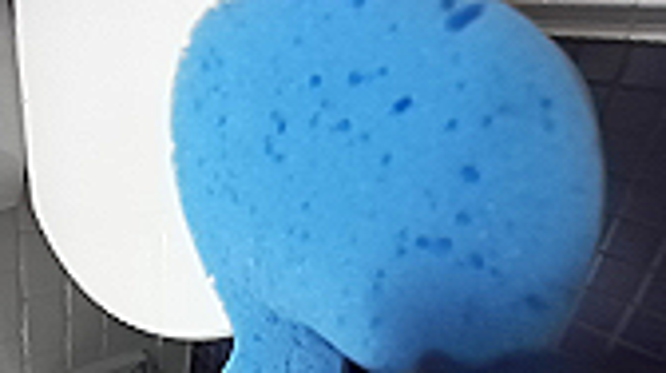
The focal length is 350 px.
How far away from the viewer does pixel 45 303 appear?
0.770m

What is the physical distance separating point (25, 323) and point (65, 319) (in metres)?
0.076

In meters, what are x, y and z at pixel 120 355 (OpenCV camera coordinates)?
(-0.565, 0.462, 0.960)

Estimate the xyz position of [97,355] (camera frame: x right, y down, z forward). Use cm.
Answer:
(-59.7, 43.6, 90.5)

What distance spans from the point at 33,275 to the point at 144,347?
1.343 ft

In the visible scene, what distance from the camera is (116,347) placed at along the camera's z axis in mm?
944

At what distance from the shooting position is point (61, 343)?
0.823 metres

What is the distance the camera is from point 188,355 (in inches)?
45.91

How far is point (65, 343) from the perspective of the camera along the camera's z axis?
0.830 metres

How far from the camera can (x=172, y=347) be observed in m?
1.095

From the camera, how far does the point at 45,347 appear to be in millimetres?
797

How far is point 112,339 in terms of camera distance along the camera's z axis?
3.045 ft

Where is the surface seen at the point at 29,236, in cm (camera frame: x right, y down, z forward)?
(-60.7, 9.6, 70.9)

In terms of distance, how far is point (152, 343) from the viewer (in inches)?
40.44
